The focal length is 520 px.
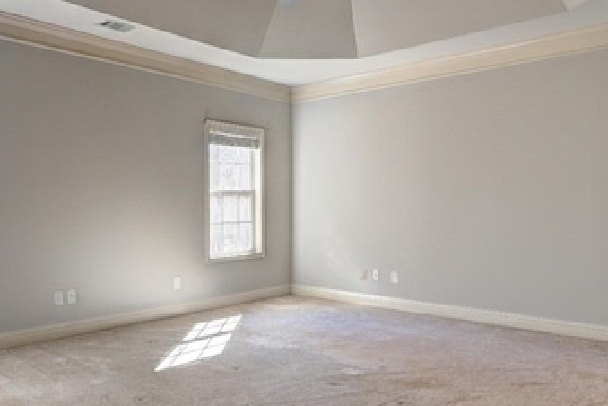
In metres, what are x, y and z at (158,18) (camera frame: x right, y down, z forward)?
(-1.23, -1.55, 4.25)

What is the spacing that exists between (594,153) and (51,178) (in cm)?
481

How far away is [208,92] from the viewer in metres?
5.85

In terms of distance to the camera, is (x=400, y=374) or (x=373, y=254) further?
(x=373, y=254)

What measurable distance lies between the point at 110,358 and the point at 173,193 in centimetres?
201

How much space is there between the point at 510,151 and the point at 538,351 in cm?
192

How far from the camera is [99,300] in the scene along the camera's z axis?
15.5ft

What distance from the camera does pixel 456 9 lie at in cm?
478

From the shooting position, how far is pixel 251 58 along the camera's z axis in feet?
17.5

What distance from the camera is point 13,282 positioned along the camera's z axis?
407 centimetres

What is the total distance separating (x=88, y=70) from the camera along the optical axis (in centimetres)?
465

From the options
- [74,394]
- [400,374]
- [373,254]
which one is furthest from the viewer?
[373,254]

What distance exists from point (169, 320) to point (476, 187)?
3404mm

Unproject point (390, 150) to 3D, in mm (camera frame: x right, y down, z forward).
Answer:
(932, -603, 6167)

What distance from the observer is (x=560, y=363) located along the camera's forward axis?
427cm

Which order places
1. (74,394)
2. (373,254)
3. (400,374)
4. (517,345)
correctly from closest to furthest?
(74,394)
(400,374)
(517,345)
(373,254)

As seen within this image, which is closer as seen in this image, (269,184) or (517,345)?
(517,345)

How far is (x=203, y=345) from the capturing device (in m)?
4.39

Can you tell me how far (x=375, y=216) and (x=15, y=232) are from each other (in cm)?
388

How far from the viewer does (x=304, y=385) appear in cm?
353

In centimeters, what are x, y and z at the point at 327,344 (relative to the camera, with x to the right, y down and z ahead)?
(17, 120, 457)

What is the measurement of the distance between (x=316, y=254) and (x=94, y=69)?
3522 millimetres

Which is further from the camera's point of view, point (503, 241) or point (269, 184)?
point (269, 184)
